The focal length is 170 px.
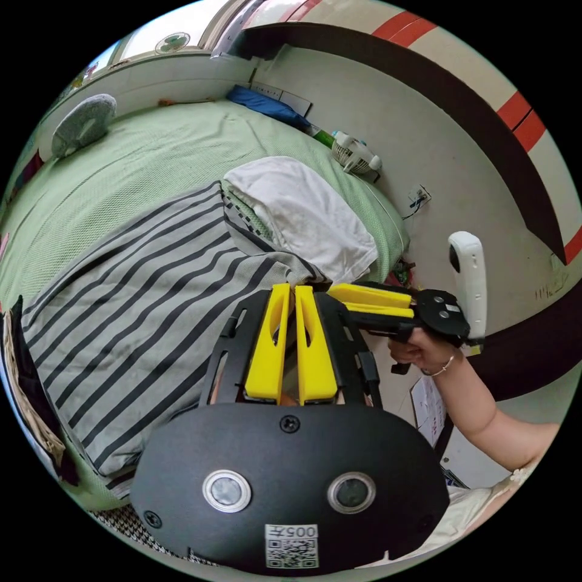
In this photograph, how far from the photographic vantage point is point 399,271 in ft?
2.793

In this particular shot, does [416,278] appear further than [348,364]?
Yes

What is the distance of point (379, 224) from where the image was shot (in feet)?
1.728

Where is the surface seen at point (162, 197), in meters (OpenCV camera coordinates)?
(-0.275, -0.205, 0.261)

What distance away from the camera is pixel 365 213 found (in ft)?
1.708

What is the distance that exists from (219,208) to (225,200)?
0.042m

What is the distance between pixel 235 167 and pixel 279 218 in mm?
256

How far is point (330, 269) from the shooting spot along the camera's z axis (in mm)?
316

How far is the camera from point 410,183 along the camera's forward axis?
66.6 centimetres

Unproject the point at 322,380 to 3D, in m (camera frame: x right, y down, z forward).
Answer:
(0.013, 0.036, 0.066)

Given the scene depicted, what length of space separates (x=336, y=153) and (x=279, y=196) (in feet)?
2.102

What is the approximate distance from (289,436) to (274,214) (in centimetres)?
30.4

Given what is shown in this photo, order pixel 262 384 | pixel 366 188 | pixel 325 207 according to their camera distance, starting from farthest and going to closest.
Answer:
pixel 366 188, pixel 325 207, pixel 262 384

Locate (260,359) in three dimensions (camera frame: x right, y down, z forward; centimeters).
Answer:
(-1.5, 2.9, 7.3)

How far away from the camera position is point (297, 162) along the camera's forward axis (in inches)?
15.67

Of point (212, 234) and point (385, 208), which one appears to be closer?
point (212, 234)

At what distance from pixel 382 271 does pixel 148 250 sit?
58.3cm

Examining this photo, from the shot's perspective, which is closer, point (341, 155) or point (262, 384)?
point (262, 384)

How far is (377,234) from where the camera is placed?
50.7cm

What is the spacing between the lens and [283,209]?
286 mm

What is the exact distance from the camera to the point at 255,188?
289mm

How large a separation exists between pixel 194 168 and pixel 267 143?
0.341 m

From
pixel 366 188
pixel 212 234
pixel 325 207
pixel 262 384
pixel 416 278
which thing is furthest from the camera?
pixel 416 278
